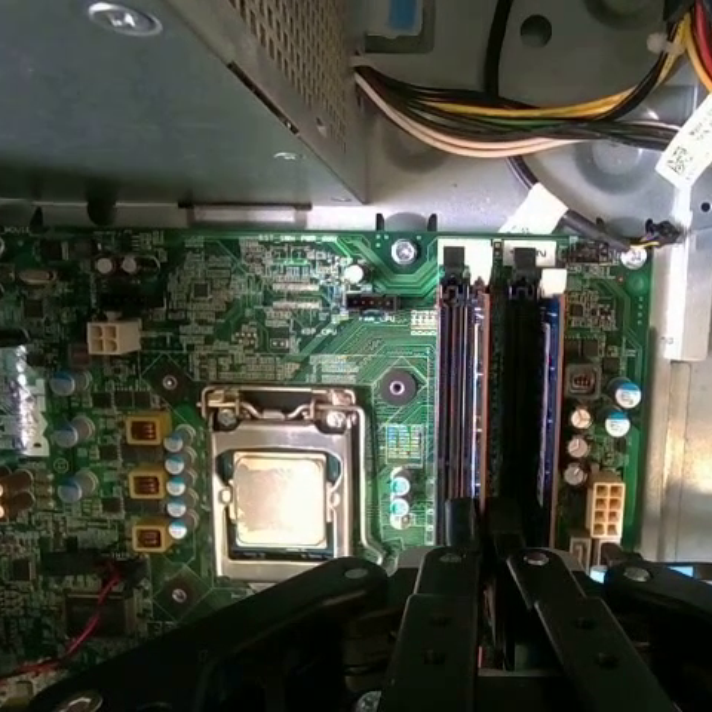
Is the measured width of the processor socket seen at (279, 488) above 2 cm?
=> yes
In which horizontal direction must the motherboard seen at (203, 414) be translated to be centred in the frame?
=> right
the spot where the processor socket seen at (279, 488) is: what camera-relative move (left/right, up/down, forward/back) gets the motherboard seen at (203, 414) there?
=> right by 2.3 cm; down by 2.5 cm; forward by 0.4 cm
